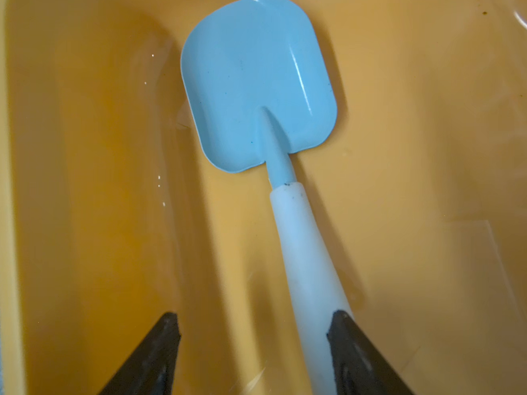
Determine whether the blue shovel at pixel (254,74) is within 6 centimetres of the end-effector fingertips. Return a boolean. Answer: False
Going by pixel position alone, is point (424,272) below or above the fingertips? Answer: Above
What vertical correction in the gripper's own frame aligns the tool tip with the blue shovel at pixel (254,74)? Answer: Up: 6.9 centimetres
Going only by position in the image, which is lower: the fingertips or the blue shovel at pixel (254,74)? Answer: The fingertips
